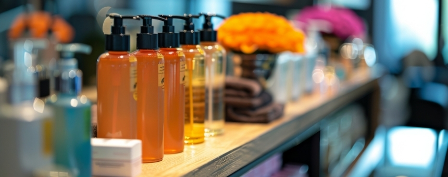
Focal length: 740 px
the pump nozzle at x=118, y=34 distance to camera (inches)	38.1
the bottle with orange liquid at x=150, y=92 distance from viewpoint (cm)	100.5
